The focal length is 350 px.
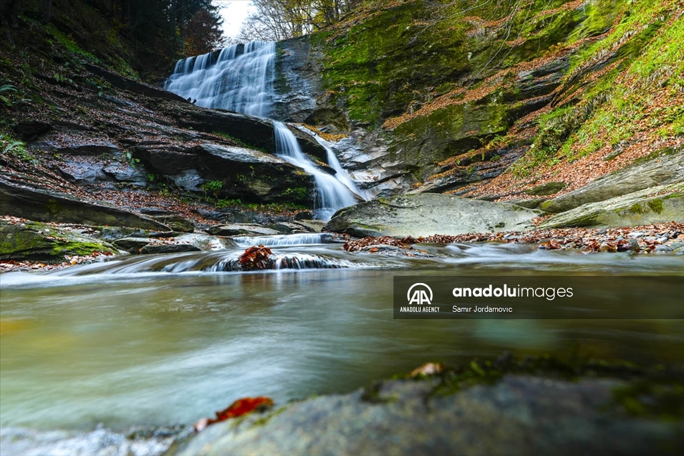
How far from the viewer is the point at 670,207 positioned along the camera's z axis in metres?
5.77

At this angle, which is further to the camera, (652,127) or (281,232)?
(281,232)

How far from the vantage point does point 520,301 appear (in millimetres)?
2582

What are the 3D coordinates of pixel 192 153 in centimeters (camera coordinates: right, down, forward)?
(-585, -290, 1375)

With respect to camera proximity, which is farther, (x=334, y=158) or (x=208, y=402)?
(x=334, y=158)

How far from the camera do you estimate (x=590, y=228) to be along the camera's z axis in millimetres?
6766

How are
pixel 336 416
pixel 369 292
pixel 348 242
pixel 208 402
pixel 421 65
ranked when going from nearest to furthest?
pixel 336 416 < pixel 208 402 < pixel 369 292 < pixel 348 242 < pixel 421 65

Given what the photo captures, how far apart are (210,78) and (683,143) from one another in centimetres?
2318

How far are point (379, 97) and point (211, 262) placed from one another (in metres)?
16.2

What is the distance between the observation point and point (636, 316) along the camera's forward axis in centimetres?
194

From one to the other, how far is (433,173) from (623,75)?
7.04m

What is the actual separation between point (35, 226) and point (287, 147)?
37.4 ft

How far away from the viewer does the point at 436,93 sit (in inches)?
709

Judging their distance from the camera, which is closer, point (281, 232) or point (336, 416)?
point (336, 416)

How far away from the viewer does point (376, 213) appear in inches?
409

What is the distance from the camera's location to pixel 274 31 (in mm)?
37656

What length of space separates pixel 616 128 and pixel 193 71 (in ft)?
78.3

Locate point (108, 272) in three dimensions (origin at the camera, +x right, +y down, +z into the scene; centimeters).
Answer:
(-377, 71, 567)

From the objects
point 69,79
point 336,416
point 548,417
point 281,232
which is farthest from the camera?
point 69,79

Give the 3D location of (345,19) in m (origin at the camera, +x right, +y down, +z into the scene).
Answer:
(0.21, -14.37, 24.22)

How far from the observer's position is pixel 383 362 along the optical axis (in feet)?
4.53

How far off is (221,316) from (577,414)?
2207 mm

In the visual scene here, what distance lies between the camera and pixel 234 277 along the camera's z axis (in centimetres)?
488
